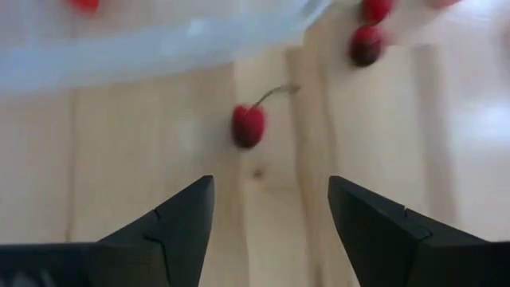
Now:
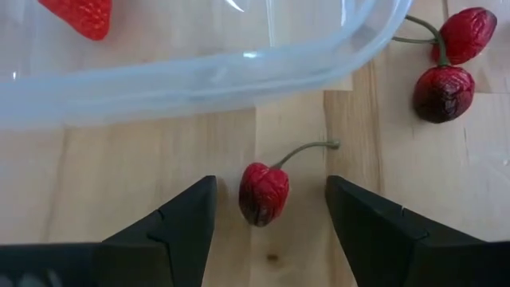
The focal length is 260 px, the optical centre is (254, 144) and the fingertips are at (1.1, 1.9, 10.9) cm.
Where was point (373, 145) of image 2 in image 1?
[322, 86]
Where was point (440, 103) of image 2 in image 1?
[364, 53]
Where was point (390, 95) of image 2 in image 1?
[331, 49]
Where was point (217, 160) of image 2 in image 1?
[209, 107]
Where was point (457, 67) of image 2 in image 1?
[374, 26]
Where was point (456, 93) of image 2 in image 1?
[374, 45]
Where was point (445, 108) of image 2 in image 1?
[368, 56]
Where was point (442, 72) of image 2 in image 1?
[364, 31]
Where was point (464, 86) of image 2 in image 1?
[379, 40]
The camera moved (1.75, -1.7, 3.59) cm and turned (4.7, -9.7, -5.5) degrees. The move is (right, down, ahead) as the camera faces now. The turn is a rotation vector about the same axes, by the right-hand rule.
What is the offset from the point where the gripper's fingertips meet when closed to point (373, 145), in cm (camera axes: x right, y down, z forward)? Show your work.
Same point in image 1: (322, 86)
Lens distortion: small
Without the rotation = (322, 86) rotated by (-4.7, 9.7, 5.5) degrees = (375, 114)
Shift in y = 114 − 145 = -31 px
Pixels from centre = 114 − 144 = -30 px
Depth = (focal length × move down − pixels from centre × move ahead) / shift = (260 × (-1.7) − (-30) × 3.59) / (-31) = (-442 − (-107.7)) / (-31) = -334.3 / (-31) = 10.8 cm
Right of the camera = (x − centre x) × depth / focal length = (373 − 254) × 10.8 / 260 = 4.9 cm
Down from the camera = (y − centre y) × depth / focal length = (145 − 144) × 10.8 / 260 = 0.0 cm
From the fingertips = (right, down, depth) − fingertips = (4.9, 0.0, 10.8) − (1.1, 1.9, 10.9) = (3.8, -1.9, -0.1) cm
Between the fingers? maybe
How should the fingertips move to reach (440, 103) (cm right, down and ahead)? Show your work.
Same point in image 1: (364, 53)
Lens distortion: small
Without the rotation = (364, 53) rotated by (-4.7, 9.7, 5.5) degrees = (425, 83)
Shift in y = 83 − 103 = -20 px
Pixels from centre = 83 − 144 = -61 px
Depth = (focal length × move down − pixels from centre × move ahead) / shift = (260 × (-1.7) − (-61) × 3.59) / (-20) = (-442 − (-218.99)) / (-20) = -223.01 / (-20) = 11.2 cm
Right of the camera = (x − centre x) × depth / focal length = (440 − 254) × 11.2 / 260 = 8.0 cm
Down from the camera = (y − centre y) × depth / focal length = (103 − 144) × 11.2 / 260 = -1.8 cm
From the fingertips = (right, down, depth) − fingertips = (8.0, -1.8, 11.2) − (1.1, 1.9, 10.9) = (6.9, -3.7, 0.3) cm
Between the fingers? no
